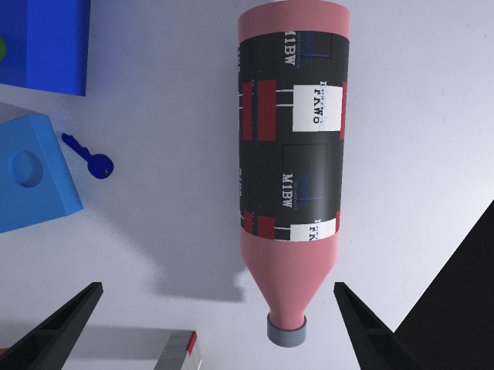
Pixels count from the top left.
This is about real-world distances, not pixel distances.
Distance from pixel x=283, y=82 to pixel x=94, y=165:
17.8 cm
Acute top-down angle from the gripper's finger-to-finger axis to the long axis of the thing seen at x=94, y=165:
41°
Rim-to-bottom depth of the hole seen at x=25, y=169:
0.4 cm
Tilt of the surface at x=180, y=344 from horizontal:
90°
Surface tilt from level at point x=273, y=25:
19°
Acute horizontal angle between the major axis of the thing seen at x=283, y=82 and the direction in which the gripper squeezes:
89°
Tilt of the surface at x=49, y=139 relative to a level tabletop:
90°
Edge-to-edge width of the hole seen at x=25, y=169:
3.0 cm
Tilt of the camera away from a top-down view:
13°
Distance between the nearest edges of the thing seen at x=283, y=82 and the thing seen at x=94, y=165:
11.5 cm
